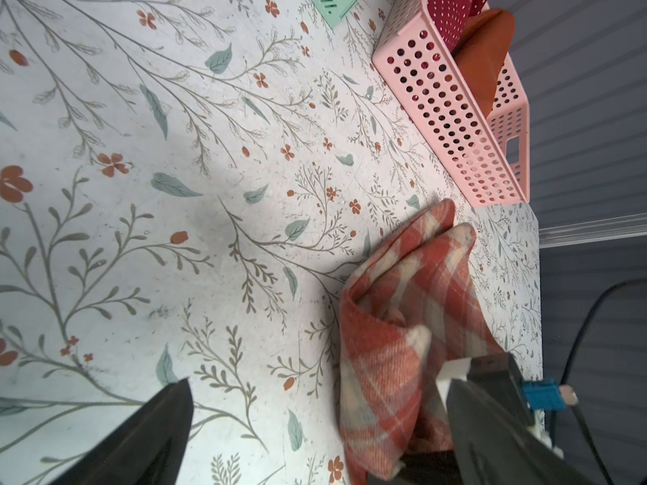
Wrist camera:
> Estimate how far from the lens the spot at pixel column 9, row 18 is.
About 13.8cm
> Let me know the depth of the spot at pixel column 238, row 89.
About 22.2cm
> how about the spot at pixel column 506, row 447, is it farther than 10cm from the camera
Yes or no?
No
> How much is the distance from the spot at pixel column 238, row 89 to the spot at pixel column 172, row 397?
About 21.5cm
